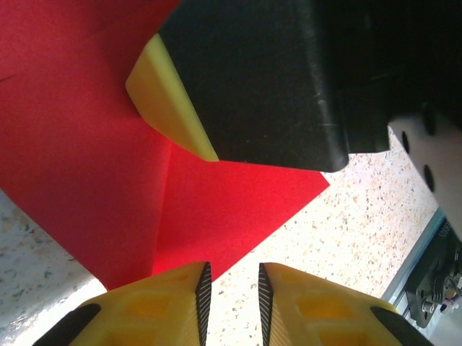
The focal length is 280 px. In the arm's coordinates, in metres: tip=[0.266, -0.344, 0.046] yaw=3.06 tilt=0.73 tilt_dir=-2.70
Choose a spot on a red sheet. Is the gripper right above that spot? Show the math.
Red sheet: pixel (84, 165)
Where the gripper would land: (186, 243)
Offset right in the picture ≈ -0.037 m
Offset up in the picture ≈ 0.037 m
Picture right, in the arm's axes = (cos(yaw), sin(yaw)) = (cos(3.06), sin(3.06)) = (-0.997, 0.082)
Picture up, in the arm's axes = (-sin(yaw), cos(yaw)) = (-0.082, -0.997)
Move = offset right × picture right + offset up × picture up = -0.037 × (-0.997, 0.082) + 0.037 × (-0.082, -0.997) = (0.034, -0.040) m
Goal = tip + move = (0.266, -0.344) + (0.034, -0.040) = (0.300, -0.384) m
Length of the move = √(0.034² + (-0.040)²) = 0.052 m
Lined up (within 0.02 m)? 0.052 ≥ 0.02, so no
